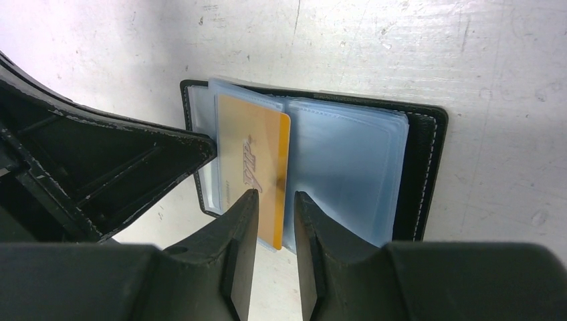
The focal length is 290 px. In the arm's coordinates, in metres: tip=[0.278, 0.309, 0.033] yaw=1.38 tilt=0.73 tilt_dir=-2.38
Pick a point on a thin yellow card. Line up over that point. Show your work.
Thin yellow card: at (253, 134)
Where the gripper would land: (293, 181)
Offset right in the image ≈ -0.028 m
Offset up in the image ≈ 0.021 m
Image right, in the arm's axes = (cos(yaw), sin(yaw)) = (cos(1.38), sin(1.38)) = (0.190, 0.982)
Image up, in the arm's axes = (-sin(yaw), cos(yaw)) = (-0.982, 0.190)
Move = offset right × image right + offset up × image up = -0.028 × (0.190, 0.982) + 0.021 × (-0.982, 0.190) = (-0.026, -0.024) m
New position = tip + move = (0.278, 0.309) + (-0.026, -0.024) = (0.252, 0.285) m
Length of the move = √((-0.026)² + (-0.024)²) = 0.035 m
Already lined up (within 0.02 m)? 0.035 ≥ 0.02, so no
